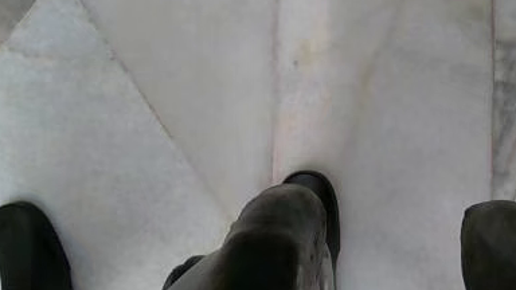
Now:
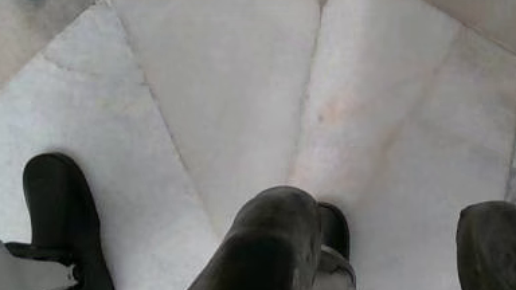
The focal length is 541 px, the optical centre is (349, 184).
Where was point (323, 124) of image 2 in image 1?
[299, 68]
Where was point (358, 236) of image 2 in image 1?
[351, 176]
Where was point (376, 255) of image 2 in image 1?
[375, 191]
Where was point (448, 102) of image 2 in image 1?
[420, 25]
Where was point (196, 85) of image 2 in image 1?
[166, 50]
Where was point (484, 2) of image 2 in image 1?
out of view
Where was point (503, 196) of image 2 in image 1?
[490, 110]
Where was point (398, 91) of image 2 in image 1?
[368, 23]
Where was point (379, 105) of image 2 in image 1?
[352, 39]
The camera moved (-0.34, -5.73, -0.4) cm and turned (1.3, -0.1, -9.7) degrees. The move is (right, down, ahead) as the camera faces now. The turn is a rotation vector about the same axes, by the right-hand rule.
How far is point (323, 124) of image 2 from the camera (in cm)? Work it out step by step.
In image 1: (299, 68)
Lens distortion: small
With the camera's turn undone = (299, 68) rotated by (-1.3, 0.1, 9.7) degrees = (319, 74)
Parallax in y = 74 - 124 = -50 px
Pixels from centre = 74 - 184 = -110 px
Depth = (focal length × move down - pixels from centre × move ahead) / parallax = (541 × (-5.73) - (-110) × (-0.4)) / (-50) = (-3099.93 - 44) / (-50) = -3143.93 / (-50) = 62.9 cm
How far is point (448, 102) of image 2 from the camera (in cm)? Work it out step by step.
In image 1: (420, 25)
Lens distortion: small
With the camera's turn undone = (420, 25) rotated by (-1.3, 0.1, 9.7) degrees = (445, 52)
Parallax in y = 52 - 102 = -50 px
Pixels from centre = 52 - 184 = -132 px
Depth = (focal length × move down - pixels from centre × move ahead) / parallax = (541 × (-5.73) - (-132) × (-0.4)) / (-50) = (-3099.93 - 52.8) / (-50) = -3152.73 / (-50) = 63.1 cm
